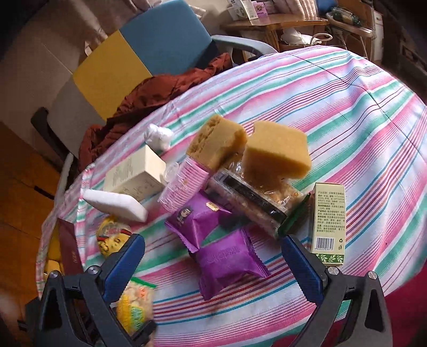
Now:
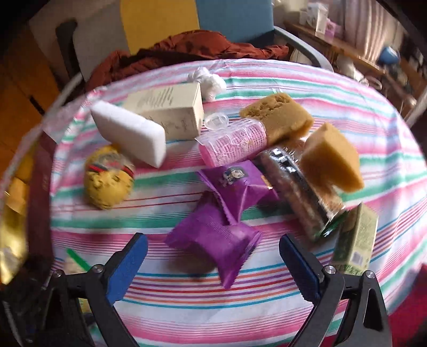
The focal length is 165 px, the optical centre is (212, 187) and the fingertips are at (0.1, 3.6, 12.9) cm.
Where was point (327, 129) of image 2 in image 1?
[255, 130]
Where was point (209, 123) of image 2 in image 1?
[166, 174]
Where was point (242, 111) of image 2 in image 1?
[187, 151]
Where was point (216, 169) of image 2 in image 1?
[173, 215]
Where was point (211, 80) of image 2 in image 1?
[157, 135]
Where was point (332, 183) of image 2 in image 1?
[282, 178]
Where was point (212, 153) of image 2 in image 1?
[164, 204]
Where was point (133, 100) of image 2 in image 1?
[109, 177]
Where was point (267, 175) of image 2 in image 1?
[219, 197]
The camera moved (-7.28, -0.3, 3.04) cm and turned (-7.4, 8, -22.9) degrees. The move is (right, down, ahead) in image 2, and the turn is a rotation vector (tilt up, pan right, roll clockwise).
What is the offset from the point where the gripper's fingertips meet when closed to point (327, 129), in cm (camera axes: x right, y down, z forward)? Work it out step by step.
Match in image 1: (255, 130)
Lens distortion: too large to triangulate
Depth by eye: about 13.5 cm
Right of the camera: about 12.2 cm
Down from the camera: about -6.2 cm
Offset = (right, down, depth) - fingertips = (12.2, -6.2, 13.5) - (0.1, 3.6, 12.9) = (12.1, -9.8, 0.6) cm
Between the fingers? no
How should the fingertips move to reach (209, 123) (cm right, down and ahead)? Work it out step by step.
Match in image 1: (166, 174)
Lens distortion: small
Corrected for the turn = (166, 174) rotated by (7.4, -8, 22.9) degrees = (153, 128)
Shift in x = 153 - 209 = -56 px
Pixels from centre = 153 - 212 = -59 px
Depth = (focal length * move right - pixels from centre * move ahead) / shift = (165 * (-7.28) - (-59) * 3.04) / (-56) = (-1201.2 - (-179.36)) / (-56) = -1021.84 / (-56) = 18.2 cm
Right of the camera: about -0.4 cm
Down from the camera: about -7.4 cm
Offset = (right, down, depth) - fingertips = (-0.4, -7.4, 18.2) - (0.1, 3.6, 12.9) = (-0.5, -11.0, 5.3) cm
Between the fingers? no
